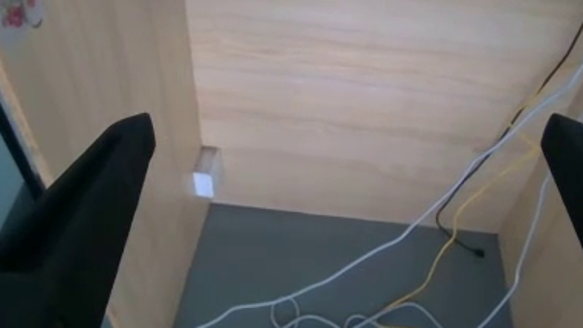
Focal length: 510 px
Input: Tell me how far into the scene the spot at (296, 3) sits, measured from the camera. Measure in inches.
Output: 36.7 inches or so.
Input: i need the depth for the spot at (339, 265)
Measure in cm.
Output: 128.5 centimeters from the camera.
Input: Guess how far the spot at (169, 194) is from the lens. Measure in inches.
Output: Maybe 39.6 inches.
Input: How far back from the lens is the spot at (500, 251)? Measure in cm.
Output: Around 131.2 centimeters.
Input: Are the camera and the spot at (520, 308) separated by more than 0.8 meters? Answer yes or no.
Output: Yes
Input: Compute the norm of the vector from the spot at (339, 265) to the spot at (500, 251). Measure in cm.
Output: It comes to 41.5 centimeters.
